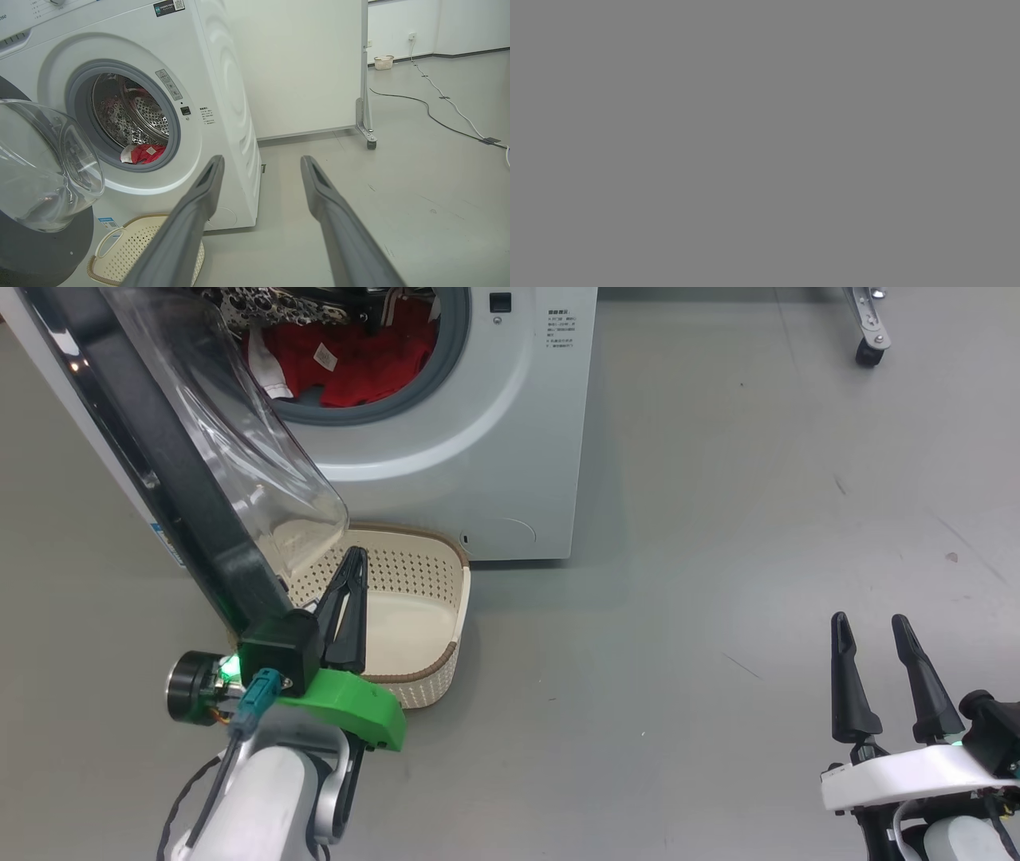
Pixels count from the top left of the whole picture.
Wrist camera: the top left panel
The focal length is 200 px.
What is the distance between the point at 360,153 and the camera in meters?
0.921

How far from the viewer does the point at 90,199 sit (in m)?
0.405

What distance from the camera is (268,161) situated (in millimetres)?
1064

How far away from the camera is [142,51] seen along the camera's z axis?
432 millimetres

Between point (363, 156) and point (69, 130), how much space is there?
1.032 metres

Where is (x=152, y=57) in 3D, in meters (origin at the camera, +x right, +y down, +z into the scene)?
(-0.231, -0.228, 0.439)

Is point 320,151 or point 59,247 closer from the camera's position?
point 59,247

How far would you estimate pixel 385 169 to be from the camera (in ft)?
2.543

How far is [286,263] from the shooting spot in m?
0.537

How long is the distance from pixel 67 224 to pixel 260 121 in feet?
2.789

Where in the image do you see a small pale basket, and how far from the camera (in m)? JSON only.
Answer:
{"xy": [383, 62], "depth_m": 1.969}

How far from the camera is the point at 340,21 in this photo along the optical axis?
31.43 inches

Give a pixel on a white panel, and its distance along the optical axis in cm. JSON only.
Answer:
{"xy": [311, 68], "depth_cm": 89.1}

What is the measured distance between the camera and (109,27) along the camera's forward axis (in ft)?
1.312

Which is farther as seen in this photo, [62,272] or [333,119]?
[333,119]

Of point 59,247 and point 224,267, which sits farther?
point 224,267

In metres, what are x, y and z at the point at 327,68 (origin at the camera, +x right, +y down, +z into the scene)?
(0.336, -0.406, 0.882)

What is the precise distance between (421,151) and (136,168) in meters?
1.107

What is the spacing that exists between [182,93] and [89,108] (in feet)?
1.014
